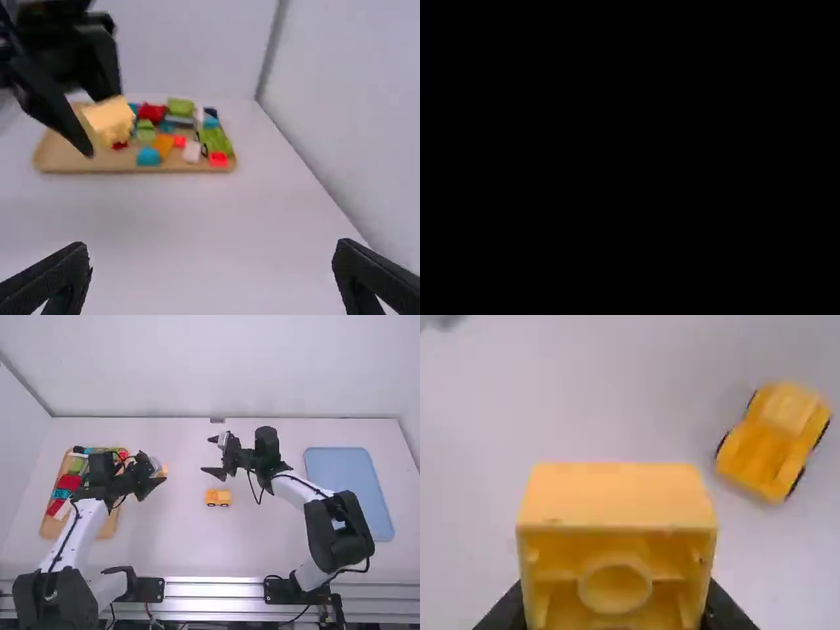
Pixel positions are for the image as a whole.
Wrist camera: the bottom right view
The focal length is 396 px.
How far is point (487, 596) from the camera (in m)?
0.29
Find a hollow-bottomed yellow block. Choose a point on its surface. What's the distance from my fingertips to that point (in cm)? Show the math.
Where the fingertips would meet: at (614, 588), depth: about 9.5 cm
Hollow-bottomed yellow block: at (619, 496), depth: about 7.3 cm
Forward = object depth - fingertip depth = 7.3 - 9.5 = -2.2 cm
Right of the fingertips: about 0.1 cm
Down from the fingertips: about -2.5 cm
Total distance = sqrt(forward^2 + right^2 + down^2) = sqrt((-2.2)^2 + 0.1^2 + (-2.5)^2) = 3.3 cm
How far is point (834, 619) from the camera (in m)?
0.25
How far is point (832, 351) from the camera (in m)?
0.36
